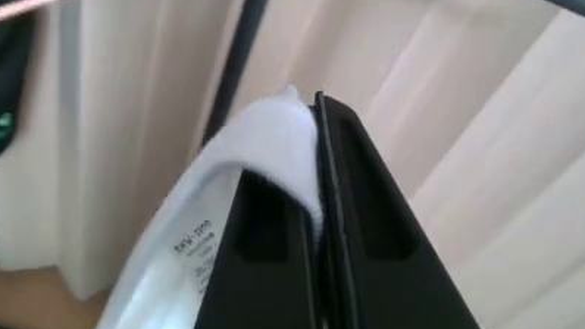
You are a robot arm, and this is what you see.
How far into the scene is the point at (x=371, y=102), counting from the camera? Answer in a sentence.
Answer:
I'd estimate 29.3 inches.
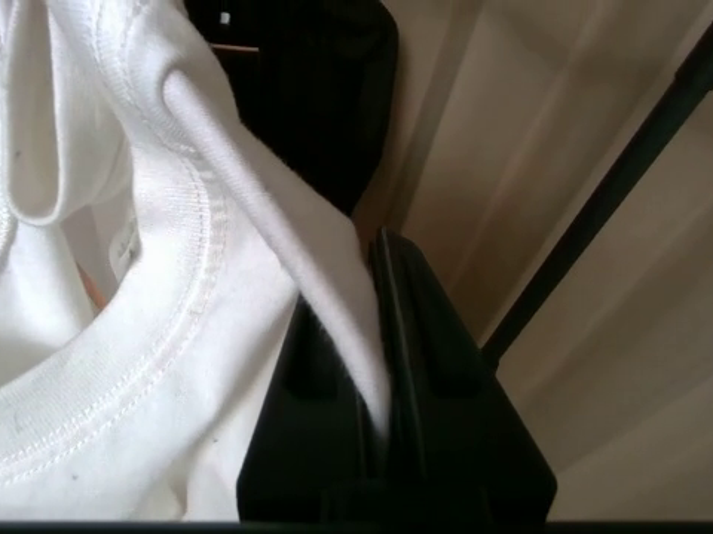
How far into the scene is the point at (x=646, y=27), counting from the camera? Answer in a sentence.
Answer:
I'd estimate 19.4 inches.
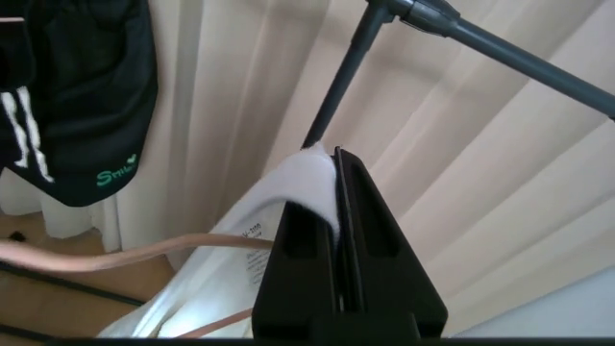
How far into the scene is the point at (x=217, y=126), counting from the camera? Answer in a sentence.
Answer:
I'd estimate 28.9 inches.
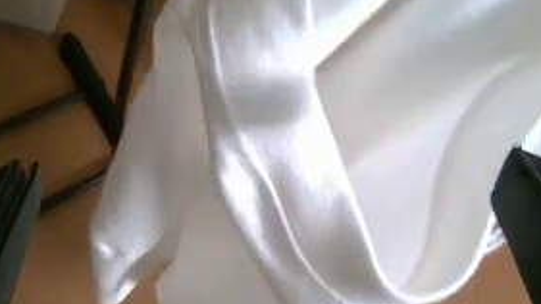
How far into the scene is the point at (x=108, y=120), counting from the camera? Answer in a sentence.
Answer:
I'd estimate 45.7 inches.
